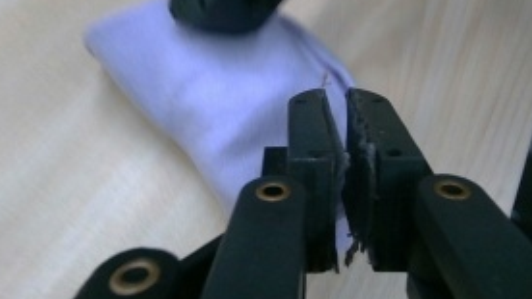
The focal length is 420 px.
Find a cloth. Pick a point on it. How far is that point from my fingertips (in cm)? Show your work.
Where the fingertips would meet: pixel (338, 122), depth: about 11.4 cm
Cloth: pixel (212, 89), depth: about 10.1 cm
Forward = object depth - fingertip depth = 10.1 - 11.4 = -1.3 cm
Right of the fingertips: about -3.1 cm
Down from the fingertips: about -0.9 cm
Distance = sqrt(forward^2 + right^2 + down^2) = sqrt((-1.3)^2 + (-3.1)^2 + (-0.9)^2) = 3.5 cm
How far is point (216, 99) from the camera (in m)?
0.100
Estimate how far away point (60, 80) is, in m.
0.143
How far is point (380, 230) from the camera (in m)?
0.075
